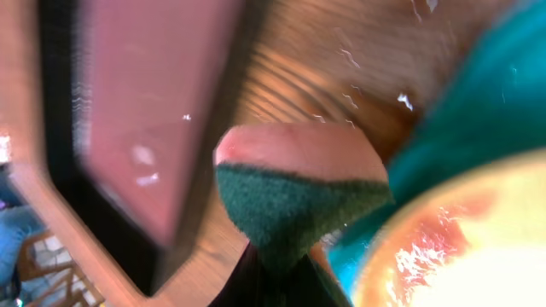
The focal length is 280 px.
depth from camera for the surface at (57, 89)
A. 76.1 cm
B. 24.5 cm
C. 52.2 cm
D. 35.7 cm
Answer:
B
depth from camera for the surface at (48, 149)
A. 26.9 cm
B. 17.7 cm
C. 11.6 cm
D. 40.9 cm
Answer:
A
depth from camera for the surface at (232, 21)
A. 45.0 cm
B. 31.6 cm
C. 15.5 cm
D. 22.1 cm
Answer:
C
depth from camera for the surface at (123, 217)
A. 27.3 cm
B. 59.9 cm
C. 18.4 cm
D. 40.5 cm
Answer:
A
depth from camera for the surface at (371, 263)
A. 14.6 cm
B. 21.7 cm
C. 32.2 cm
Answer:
A
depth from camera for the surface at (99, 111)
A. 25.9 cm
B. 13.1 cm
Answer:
A
